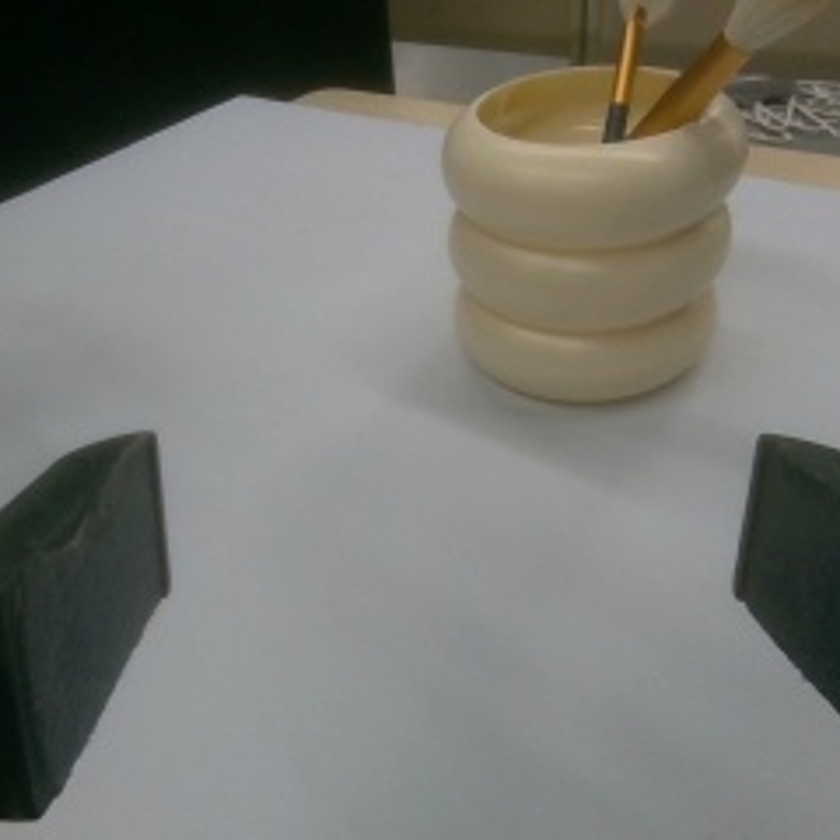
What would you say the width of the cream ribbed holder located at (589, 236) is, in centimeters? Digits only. 9.3
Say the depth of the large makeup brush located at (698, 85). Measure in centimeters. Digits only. 23.1
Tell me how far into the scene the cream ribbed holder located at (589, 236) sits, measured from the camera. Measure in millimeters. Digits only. 243
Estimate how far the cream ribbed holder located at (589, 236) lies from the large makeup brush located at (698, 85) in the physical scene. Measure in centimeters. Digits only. 5.4
